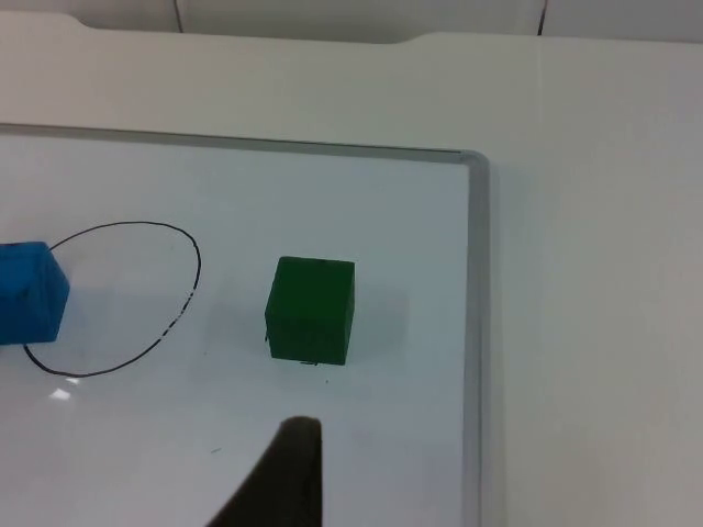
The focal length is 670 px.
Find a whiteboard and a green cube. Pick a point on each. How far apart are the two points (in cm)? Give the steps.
Whiteboard: pixel (145, 444), depth ≈ 39.6 cm
Green cube: pixel (311, 299), depth ≈ 40.0 cm
Offset across the image ≈ 12.9 cm
Depth offset = 40.0 - 39.6 = 0.4 cm
Straight-line distance = sqrt(offset across the image^2 + depth offset^2) = sqrt(12.9^2 + 0.4^2) = 12.9 cm
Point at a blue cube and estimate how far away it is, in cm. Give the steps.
Location: (33, 280)
Opposite edges: (34, 243), (34, 342)
Span in the image = 342 - 243 = 99 px
Real span ≈ 6.5 cm
Depth = focal length * real span / span in the image = 670 * 6.5 / 99 = 44.0 cm
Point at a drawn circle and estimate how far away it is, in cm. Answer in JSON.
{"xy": [155, 224], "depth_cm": 52.3}
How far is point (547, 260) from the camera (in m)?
0.486
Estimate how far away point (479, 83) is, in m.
0.643
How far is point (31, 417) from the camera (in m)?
0.411
